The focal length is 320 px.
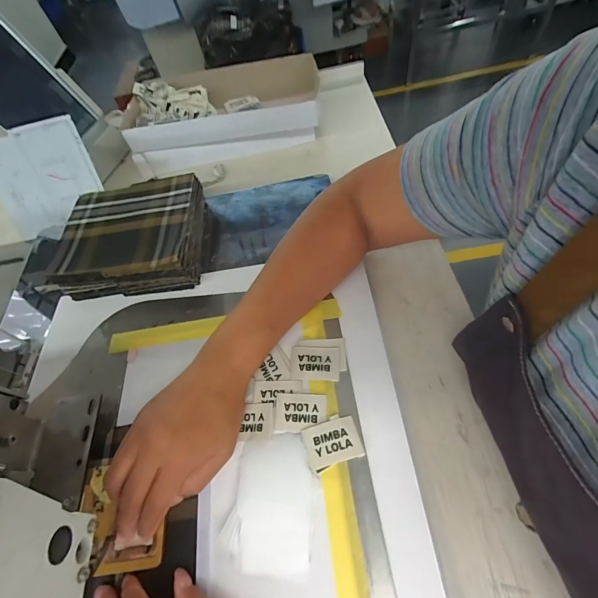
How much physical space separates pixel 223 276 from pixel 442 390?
0.278m

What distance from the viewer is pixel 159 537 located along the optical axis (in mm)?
271

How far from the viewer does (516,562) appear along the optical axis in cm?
25.0

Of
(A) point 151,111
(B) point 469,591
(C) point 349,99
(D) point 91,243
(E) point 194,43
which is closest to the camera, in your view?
(B) point 469,591

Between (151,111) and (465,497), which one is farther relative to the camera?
(151,111)

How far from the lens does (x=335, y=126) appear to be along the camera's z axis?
69.1cm

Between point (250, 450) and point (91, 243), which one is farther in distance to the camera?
point (91, 243)

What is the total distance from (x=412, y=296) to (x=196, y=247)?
0.271 meters

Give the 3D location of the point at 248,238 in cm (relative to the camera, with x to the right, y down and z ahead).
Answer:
(-6.8, -8.3, 44.1)

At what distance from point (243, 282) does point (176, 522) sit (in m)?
0.245

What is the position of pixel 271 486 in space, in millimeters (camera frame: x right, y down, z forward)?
(-23, 158, 274)

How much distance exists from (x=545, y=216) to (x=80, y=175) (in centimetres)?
56.5

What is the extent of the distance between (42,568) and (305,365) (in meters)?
0.222

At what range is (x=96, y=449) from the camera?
317mm

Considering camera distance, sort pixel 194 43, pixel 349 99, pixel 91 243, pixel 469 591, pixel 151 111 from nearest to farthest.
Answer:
pixel 469 591
pixel 91 243
pixel 151 111
pixel 349 99
pixel 194 43

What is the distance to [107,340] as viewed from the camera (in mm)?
384

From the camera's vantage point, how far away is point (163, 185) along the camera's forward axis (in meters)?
0.428

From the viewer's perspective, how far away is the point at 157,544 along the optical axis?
268mm

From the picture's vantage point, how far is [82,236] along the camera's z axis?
40.7 cm

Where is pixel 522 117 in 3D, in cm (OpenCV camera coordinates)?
(14.0, -11.4, 20.5)

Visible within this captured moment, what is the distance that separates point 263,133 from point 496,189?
387 millimetres

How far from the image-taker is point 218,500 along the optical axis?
0.276 metres

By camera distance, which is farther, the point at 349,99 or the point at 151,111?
the point at 349,99
